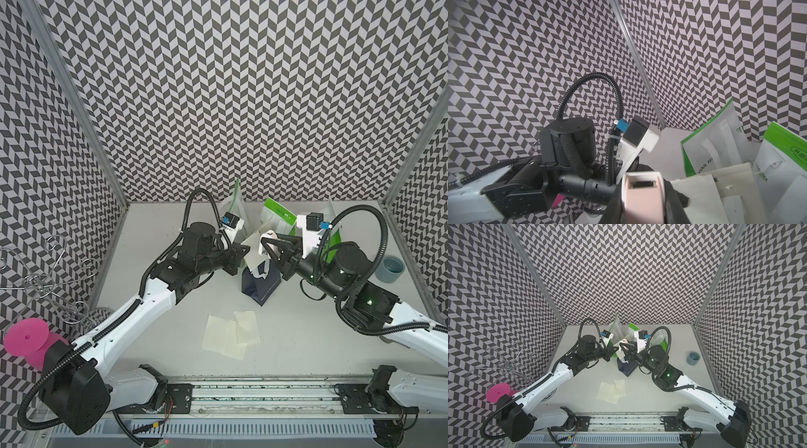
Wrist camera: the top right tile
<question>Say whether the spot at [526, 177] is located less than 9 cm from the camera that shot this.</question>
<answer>no</answer>
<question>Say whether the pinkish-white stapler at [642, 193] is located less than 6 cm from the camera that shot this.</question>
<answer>no</answer>
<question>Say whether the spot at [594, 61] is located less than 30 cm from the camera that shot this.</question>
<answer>no</answer>
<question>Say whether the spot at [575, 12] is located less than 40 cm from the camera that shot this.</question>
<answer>no</answer>
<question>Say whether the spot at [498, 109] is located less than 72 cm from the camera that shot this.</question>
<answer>yes</answer>
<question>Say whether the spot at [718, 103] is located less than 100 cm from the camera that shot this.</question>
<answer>yes</answer>
